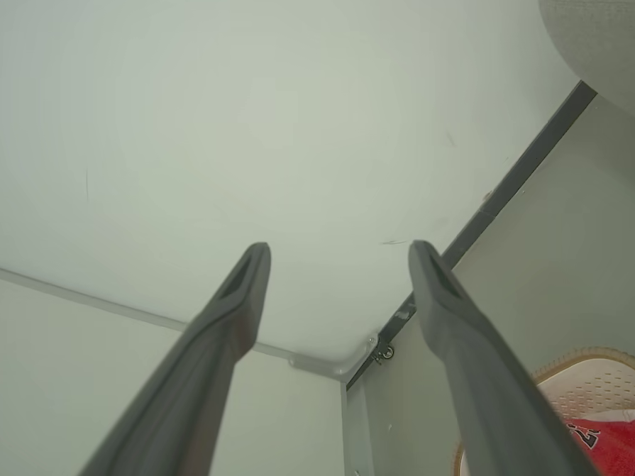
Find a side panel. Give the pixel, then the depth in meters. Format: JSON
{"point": [8, 384], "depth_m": 0.78}

